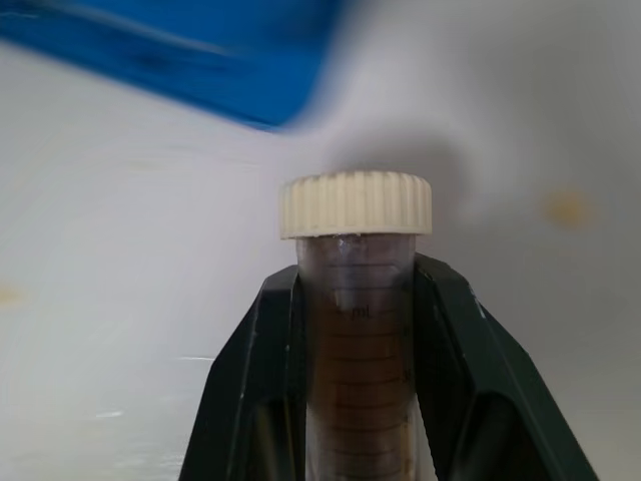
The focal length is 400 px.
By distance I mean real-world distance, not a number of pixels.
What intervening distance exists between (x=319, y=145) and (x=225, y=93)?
0.108 ft

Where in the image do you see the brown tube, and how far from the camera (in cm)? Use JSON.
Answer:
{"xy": [357, 400], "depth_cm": 7.9}

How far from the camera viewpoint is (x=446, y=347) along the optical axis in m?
0.066

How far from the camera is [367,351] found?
78 mm

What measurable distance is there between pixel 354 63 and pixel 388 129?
0.92 inches

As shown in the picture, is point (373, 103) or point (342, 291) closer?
point (342, 291)

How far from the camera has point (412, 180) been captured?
0.081 meters

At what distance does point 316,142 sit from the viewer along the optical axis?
0.119m

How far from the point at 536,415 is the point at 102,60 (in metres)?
0.143

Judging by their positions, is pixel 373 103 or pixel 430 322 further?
pixel 373 103

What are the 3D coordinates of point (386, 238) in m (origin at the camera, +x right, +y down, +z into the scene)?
(0.014, 0.000, 0.079)

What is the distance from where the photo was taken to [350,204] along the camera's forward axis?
77 mm

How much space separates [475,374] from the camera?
0.195ft

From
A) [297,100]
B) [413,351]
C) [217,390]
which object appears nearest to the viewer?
[217,390]

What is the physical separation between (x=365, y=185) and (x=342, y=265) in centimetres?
1.6

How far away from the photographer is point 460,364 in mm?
62

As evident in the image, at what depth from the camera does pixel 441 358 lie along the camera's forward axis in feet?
0.224

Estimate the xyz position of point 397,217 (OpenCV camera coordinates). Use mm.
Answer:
(16, -4, 78)
